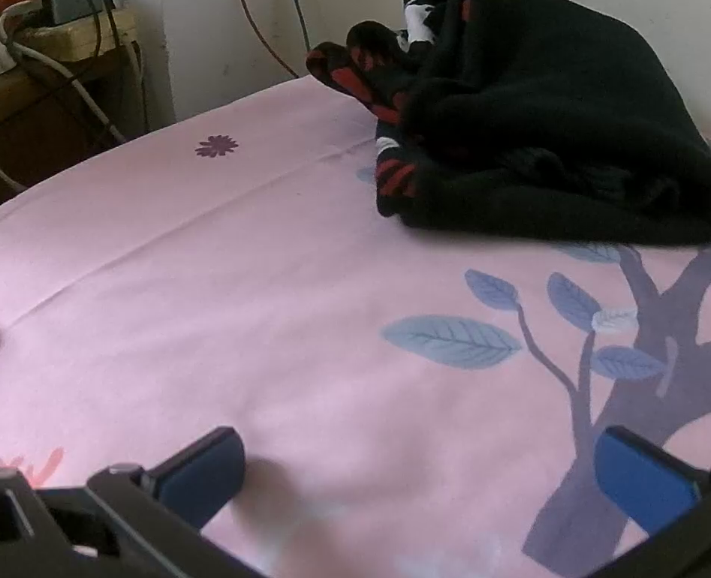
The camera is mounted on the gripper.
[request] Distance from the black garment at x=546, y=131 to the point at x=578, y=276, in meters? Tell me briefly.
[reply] About 0.065 m, straight-line.
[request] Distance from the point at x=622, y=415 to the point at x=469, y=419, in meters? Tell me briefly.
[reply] About 0.048 m, straight-line.
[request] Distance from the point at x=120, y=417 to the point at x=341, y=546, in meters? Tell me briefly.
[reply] About 0.085 m, straight-line.
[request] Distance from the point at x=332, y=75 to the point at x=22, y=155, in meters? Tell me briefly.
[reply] About 0.318 m, straight-line.
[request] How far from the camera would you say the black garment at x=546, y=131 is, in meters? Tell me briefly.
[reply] 0.223 m from the camera.
